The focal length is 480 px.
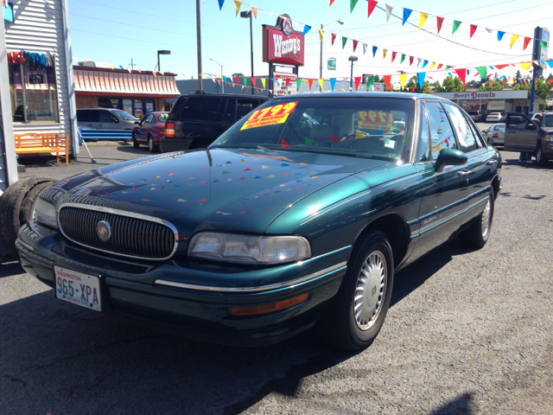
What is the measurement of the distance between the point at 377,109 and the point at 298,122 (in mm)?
639

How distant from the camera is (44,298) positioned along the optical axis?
373 cm

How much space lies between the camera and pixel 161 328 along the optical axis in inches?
93.0

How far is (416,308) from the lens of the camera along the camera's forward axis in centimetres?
372

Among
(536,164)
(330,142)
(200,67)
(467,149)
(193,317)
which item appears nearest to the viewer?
(193,317)

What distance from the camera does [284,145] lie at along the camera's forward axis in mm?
3766

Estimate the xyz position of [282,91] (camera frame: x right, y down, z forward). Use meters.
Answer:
(0.31, -6.34, 25.98)

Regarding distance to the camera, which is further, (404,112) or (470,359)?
(404,112)

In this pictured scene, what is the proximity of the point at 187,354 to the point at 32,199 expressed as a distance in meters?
2.46

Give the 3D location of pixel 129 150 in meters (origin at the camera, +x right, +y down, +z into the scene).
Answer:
(-5.37, -2.06, 17.36)

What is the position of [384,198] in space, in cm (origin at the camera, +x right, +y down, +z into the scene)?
(67, -6, 292)

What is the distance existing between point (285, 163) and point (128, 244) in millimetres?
1189

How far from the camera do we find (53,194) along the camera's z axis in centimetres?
302

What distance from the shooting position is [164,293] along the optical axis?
224 cm

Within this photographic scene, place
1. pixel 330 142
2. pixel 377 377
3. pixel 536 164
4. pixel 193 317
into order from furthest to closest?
pixel 536 164 → pixel 330 142 → pixel 377 377 → pixel 193 317

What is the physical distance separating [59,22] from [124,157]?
13.5ft

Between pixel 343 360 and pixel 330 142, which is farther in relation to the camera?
pixel 330 142

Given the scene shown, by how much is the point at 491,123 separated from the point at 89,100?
45.0 metres

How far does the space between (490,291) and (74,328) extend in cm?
332

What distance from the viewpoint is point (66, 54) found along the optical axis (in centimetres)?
1283

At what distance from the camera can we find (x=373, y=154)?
3.46 metres

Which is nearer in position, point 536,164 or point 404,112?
point 404,112

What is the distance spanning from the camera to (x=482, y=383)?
2.67 metres
